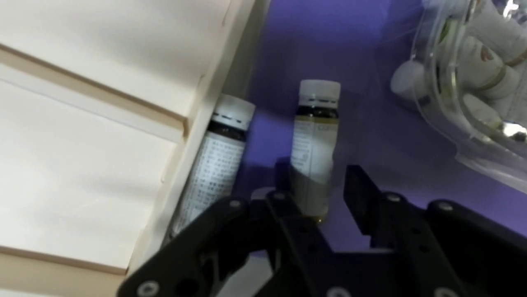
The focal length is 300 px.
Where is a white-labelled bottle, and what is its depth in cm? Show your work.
Pixel: (313, 144)
Opposite edges: (292, 147), (333, 152)
Size in pixels = sqrt((333 - 292)^2 + (152 - 147)^2) = 41 px
True size: about 2.1 cm
Depth = focal length * true size / size in pixels = 300 * 2.1 / 41 = 15.4 cm
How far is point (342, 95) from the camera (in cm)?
18.7
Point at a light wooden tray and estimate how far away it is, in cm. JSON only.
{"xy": [82, 181], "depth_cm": 14.8}
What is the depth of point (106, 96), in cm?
14.5
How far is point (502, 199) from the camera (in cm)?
25.1
